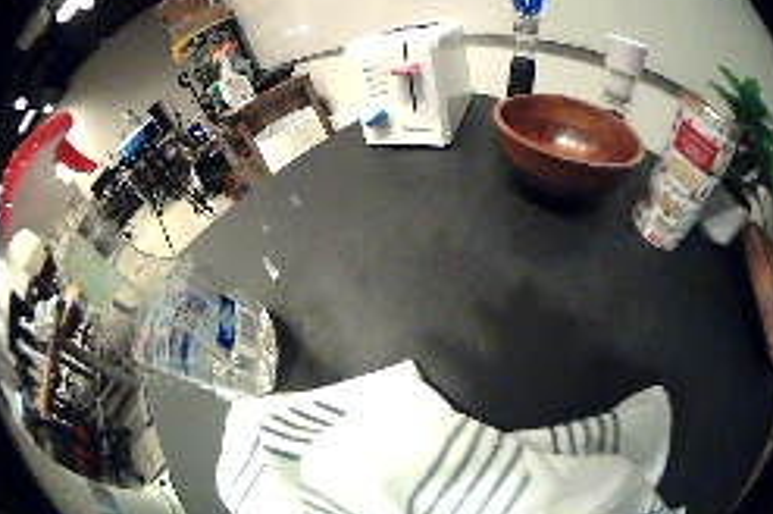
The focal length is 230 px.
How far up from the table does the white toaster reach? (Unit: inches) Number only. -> 7.0
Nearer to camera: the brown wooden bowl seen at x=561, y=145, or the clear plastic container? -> clear plastic container
